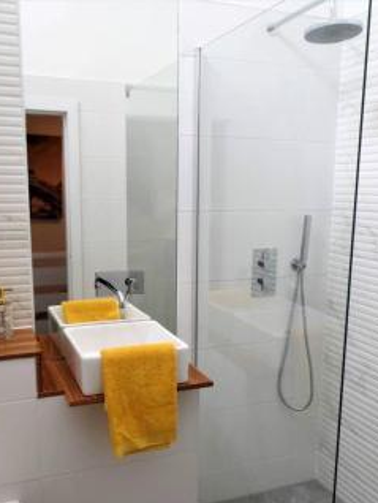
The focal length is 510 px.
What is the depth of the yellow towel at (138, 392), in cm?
174.5
